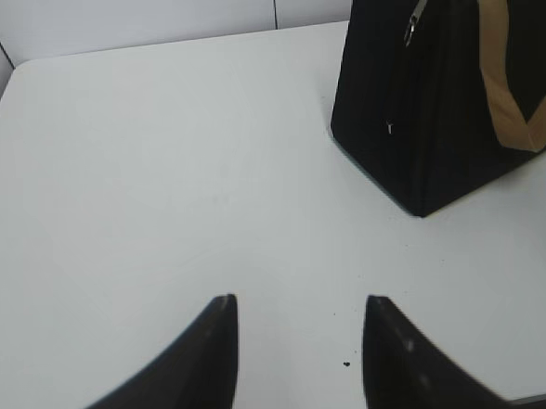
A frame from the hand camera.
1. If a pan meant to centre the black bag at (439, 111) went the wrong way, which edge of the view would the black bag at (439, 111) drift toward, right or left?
Right
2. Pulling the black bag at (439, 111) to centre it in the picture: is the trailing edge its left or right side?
Right
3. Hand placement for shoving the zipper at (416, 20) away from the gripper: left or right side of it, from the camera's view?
Left
